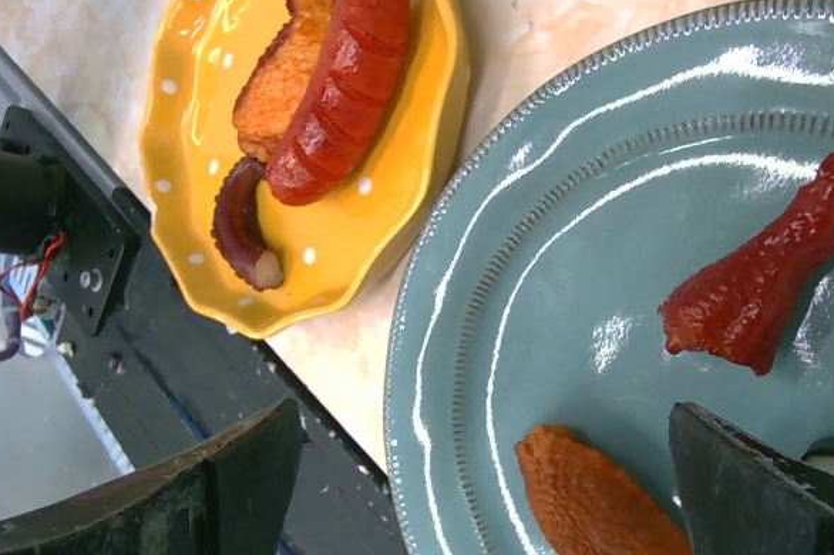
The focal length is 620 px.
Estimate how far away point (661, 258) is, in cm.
17.9
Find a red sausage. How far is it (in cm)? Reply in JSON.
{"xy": [338, 120], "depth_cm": 22.0}
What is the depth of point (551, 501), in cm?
18.2
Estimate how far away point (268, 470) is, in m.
0.127
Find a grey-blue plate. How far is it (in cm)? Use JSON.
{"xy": [656, 152], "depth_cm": 17.6}
